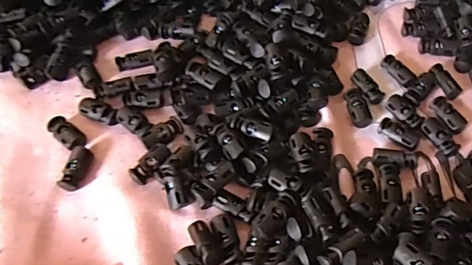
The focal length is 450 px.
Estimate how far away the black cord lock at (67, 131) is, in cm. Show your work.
Endpoints: (51, 118), (84, 146)
True size ≈ 2.8 cm
Size in pixels = sqrt((84 - 51)^2 + (146 - 118)^2) = 43 px
Depth = focal length * true size / size in pixels = 450 * 2.8 / 43 = 29.3 cm
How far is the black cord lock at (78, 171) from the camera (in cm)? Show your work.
Endpoints: (86, 147), (66, 191)
True size ≈ 3.0 cm
Size in pixels = sqrt((86 - 66)^2 + (191 - 147)^2) = 48 px
Depth = focal length * true size / size in pixels = 450 * 3.0 / 48 = 28.1 cm
